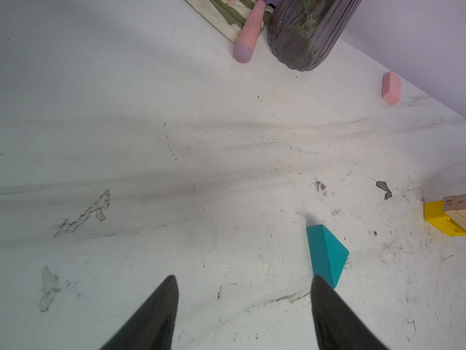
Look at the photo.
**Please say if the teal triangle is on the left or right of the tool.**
right

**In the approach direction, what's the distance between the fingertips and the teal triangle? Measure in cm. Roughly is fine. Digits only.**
9

